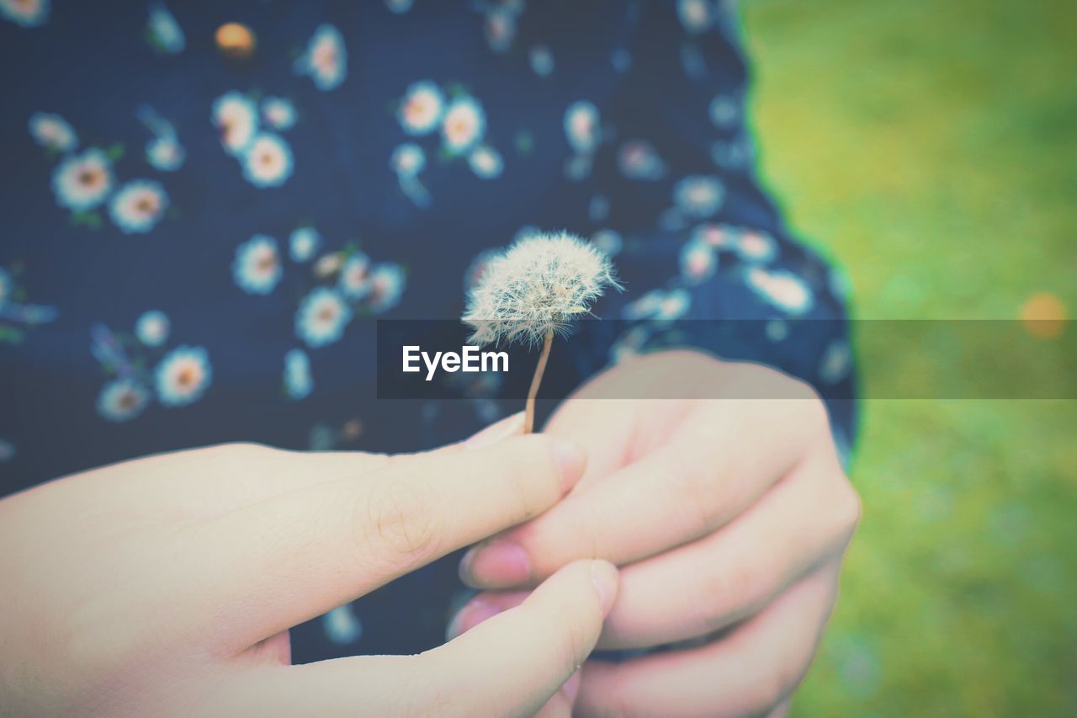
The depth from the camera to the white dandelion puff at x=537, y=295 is 13.9 cm.
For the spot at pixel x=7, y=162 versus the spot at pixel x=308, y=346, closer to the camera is the spot at pixel x=7, y=162.
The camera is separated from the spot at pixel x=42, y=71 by 14.8 cm.
